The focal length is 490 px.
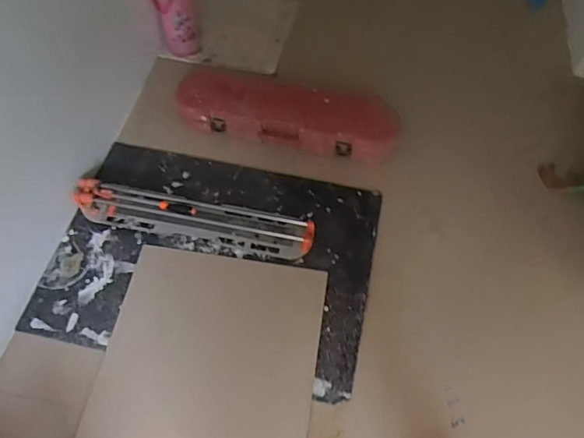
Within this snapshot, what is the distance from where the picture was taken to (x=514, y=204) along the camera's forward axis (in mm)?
1648

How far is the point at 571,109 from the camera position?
6.000ft

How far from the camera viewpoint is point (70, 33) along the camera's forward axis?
1.574 meters

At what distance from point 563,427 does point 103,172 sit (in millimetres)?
1663

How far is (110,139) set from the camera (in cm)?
174.2

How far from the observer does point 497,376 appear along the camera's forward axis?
1.574 metres

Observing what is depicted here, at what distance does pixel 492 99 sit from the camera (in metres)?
1.864

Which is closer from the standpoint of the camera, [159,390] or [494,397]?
[159,390]

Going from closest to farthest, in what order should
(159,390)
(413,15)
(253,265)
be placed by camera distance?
(159,390) → (253,265) → (413,15)

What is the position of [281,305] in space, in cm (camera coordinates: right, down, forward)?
(-3.1, 25.5, 144.4)

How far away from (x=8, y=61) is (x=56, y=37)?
0.688 feet

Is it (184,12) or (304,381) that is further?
(184,12)

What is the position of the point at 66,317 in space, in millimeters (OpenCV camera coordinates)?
(-654, 286, 1428)

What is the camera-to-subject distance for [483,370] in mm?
1593

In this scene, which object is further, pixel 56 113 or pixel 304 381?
pixel 56 113

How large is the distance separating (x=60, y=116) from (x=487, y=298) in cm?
150.1

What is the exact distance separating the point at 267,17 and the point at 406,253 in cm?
120.4

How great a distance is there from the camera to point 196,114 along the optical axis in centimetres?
170.2

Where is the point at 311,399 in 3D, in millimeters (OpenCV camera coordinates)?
(54, 488, 1333)

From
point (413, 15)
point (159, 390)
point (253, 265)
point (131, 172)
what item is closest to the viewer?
point (159, 390)

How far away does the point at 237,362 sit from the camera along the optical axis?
53.44 inches

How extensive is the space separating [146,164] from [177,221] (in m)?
0.296

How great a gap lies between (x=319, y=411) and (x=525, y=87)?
1418mm
